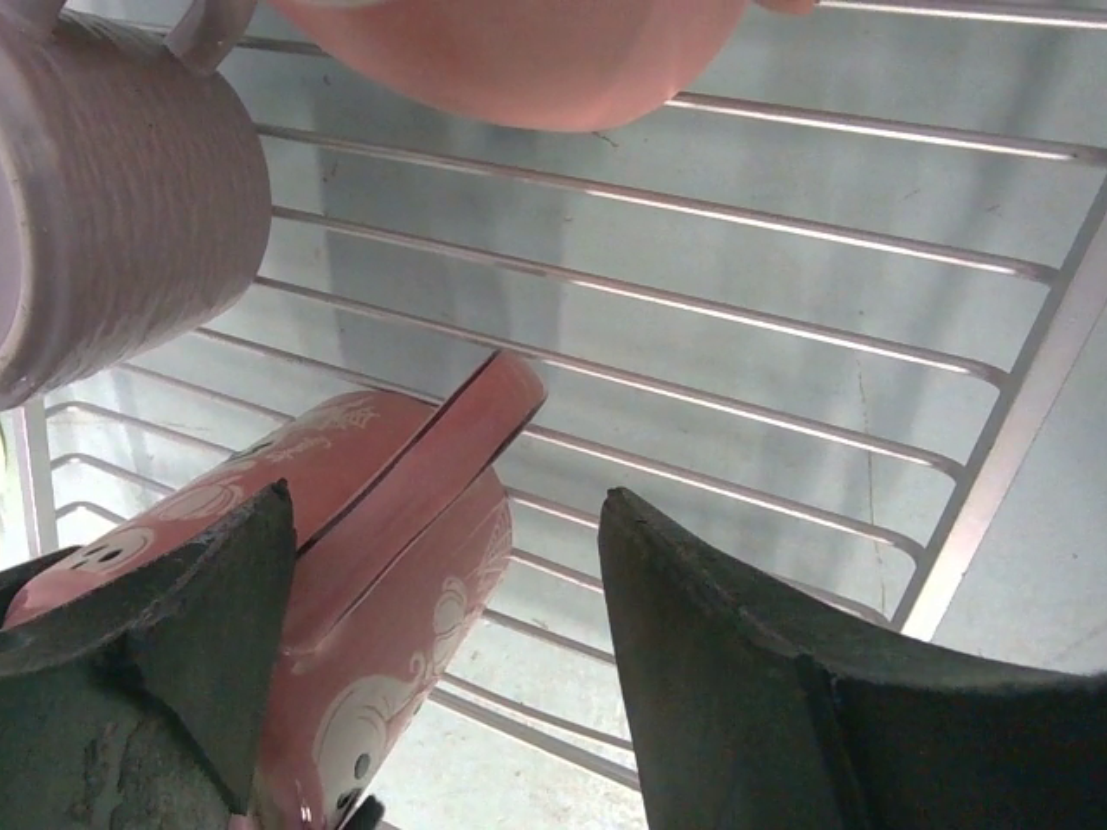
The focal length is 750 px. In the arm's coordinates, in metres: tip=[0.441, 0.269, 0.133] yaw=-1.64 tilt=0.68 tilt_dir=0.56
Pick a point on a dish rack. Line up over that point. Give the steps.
Dish rack: at (616, 255)
Going straight down, the gripper lands at: (598, 356)
Offset right in the image ≈ 0.004 m
Offset up in the image ≈ 0.032 m
Image right, in the arm's axes = (cos(yaw), sin(yaw)) = (cos(-1.64), sin(-1.64)) = (-0.069, -0.998)
Image up, in the arm's axes = (-sin(yaw), cos(yaw)) = (0.998, -0.069)
Move = offset right × image right + offset up × image up = 0.004 × (-0.069, -0.998) + 0.032 × (0.998, -0.069) = (0.032, -0.006) m
Target = tip + move = (0.441, 0.269) + (0.032, -0.006) = (0.473, 0.263) m
Distance to move = √(0.032² + (-0.006)²) = 0.033 m
Lined up before the move (within 0.02 m)? 0.033 ≥ 0.02, so no
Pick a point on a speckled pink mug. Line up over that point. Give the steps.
Speckled pink mug: at (16, 147)
Going straight down, the gripper lands at: (598, 356)
Offset right in the image ≈ -0.091 m
Offset up in the image ≈ 0.066 m
Image right, in the arm's axes = (cos(yaw), sin(yaw)) = (cos(-1.64), sin(-1.64)) = (-0.069, -0.998)
Image up, in the arm's axes = (-sin(yaw), cos(yaw)) = (0.998, -0.069)
Move = offset right × image right + offset up × image up = -0.091 × (-0.069, -0.998) + 0.066 × (0.998, -0.069) = (0.072, 0.086) m
Target = tip + move = (0.441, 0.269) + (0.072, 0.086) = (0.513, 0.355) m
Distance to move = √(0.072² + 0.086²) = 0.112 m
Lined up before the move (within 0.02 m)? 0.112 ≥ 0.02, so no
